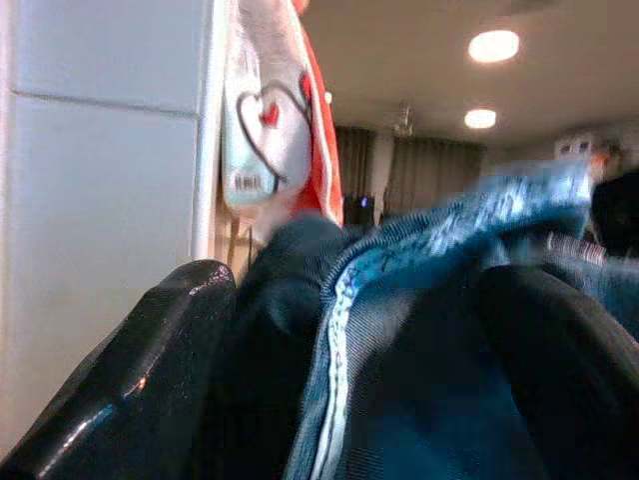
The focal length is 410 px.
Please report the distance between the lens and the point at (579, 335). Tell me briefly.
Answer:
0.068 metres.
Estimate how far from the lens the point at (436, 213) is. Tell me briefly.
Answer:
Maybe 0.098 metres.
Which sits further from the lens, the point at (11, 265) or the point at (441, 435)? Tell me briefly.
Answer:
The point at (11, 265), I'd say.
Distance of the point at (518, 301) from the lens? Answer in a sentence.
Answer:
It's roughly 0.084 metres from the lens.
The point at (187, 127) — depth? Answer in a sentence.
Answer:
The depth is 0.324 metres.
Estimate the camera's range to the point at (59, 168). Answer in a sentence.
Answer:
Its depth is about 0.299 metres.
